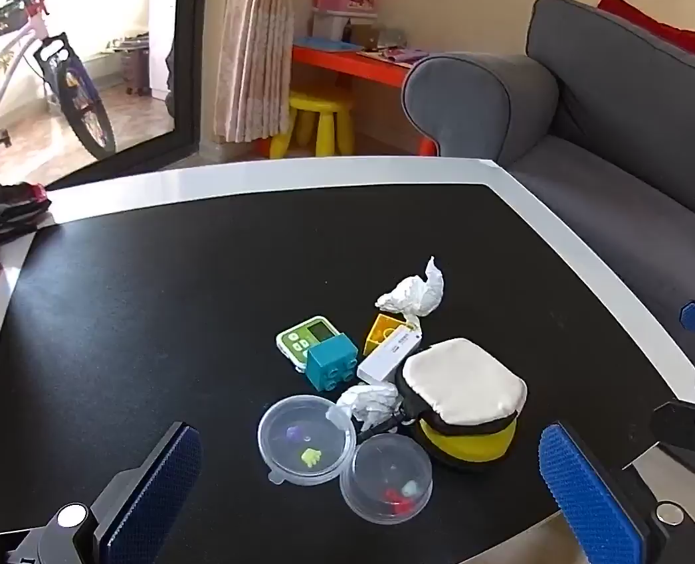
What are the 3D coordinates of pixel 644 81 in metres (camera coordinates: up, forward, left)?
(0.565, 0.787, -0.780)

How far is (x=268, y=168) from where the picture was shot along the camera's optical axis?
0.546m

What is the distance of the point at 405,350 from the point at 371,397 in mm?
46

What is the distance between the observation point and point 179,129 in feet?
4.687

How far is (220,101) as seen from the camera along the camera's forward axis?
1327 millimetres

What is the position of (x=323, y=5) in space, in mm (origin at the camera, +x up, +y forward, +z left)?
(1096, 1344, 111)

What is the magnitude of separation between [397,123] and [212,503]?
5.586 feet

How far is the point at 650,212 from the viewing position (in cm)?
72.5

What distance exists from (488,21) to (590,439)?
1.508 metres

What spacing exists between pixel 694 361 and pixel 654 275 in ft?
0.678

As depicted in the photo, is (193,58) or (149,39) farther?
(149,39)

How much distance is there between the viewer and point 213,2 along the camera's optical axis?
3.751 ft

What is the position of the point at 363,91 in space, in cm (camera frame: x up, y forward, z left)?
(84.0, 165.5, -6.1)

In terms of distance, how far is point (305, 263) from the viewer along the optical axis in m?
0.400

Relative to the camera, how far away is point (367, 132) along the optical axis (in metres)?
1.752

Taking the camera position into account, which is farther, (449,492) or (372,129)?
(372,129)

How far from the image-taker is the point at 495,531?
0.218m

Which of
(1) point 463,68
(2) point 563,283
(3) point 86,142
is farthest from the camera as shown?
(3) point 86,142

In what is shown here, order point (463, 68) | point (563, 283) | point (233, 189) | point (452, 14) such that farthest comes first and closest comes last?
point (452, 14), point (463, 68), point (233, 189), point (563, 283)

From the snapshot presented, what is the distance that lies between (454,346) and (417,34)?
1.578 m

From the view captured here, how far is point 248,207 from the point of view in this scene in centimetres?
46.7

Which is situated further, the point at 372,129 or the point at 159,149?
the point at 372,129

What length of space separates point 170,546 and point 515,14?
1.657 metres
